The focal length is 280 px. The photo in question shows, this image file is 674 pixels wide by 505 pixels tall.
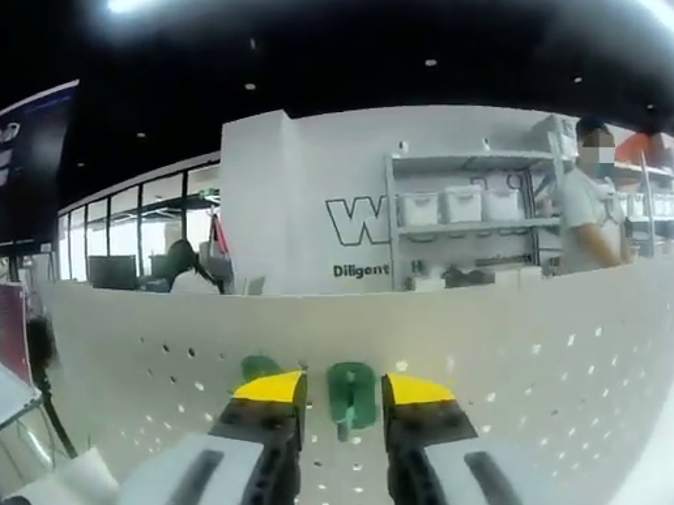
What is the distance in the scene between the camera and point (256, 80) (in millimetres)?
2153

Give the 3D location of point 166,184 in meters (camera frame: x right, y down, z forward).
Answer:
(-2.613, -1.021, 3.555)

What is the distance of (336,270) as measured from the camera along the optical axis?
261.3 centimetres

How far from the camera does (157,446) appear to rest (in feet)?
0.559

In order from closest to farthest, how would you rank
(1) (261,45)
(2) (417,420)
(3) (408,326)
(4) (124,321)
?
(2) (417,420) < (3) (408,326) < (4) (124,321) < (1) (261,45)

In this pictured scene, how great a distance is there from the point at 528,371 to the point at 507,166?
264.8 centimetres

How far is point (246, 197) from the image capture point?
2.603m

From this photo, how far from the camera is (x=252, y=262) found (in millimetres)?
2610

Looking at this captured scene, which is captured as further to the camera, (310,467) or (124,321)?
(124,321)

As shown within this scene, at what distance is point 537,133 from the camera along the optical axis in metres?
2.102

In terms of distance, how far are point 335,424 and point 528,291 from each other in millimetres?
129

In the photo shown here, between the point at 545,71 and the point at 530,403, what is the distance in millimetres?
3099

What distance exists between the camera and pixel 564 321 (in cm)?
11.3

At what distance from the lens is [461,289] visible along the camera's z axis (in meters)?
0.124

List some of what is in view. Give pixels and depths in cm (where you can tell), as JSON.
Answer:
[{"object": "standing person", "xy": [584, 205]}, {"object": "plate", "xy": [532, 368], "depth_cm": 11.7}, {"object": "dark screen", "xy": [9, 172]}]

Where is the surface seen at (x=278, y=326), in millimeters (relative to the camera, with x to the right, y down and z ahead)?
(-31, 39, 140)

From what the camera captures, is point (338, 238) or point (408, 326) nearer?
point (408, 326)

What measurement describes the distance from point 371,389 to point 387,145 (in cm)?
265.5
